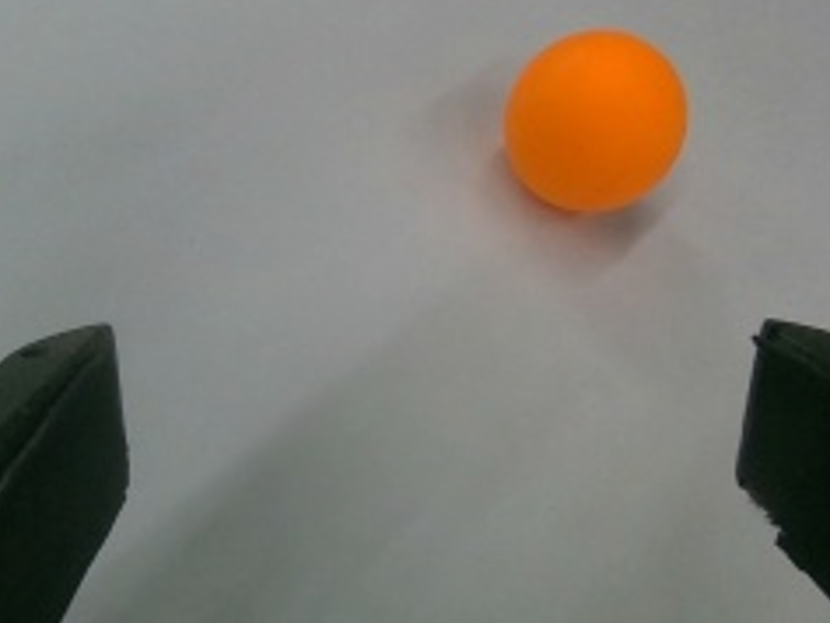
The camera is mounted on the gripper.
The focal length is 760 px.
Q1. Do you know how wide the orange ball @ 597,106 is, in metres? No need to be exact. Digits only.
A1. 0.04

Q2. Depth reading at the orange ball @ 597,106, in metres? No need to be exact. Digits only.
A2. 0.16

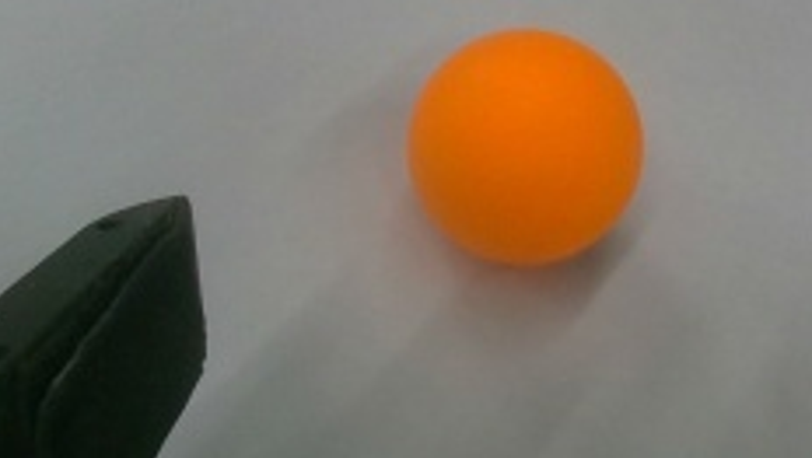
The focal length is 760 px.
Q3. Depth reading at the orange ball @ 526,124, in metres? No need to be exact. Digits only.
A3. 0.11

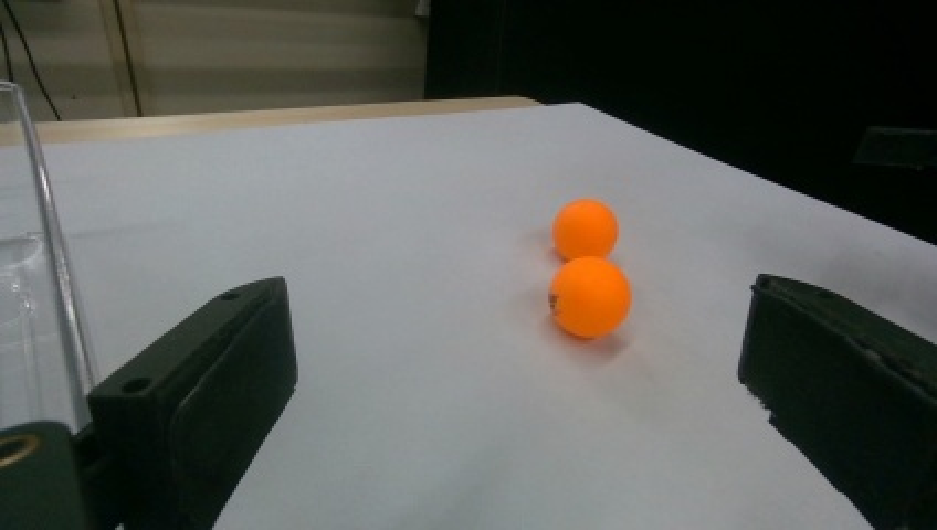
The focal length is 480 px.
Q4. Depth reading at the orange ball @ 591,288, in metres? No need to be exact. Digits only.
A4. 0.22

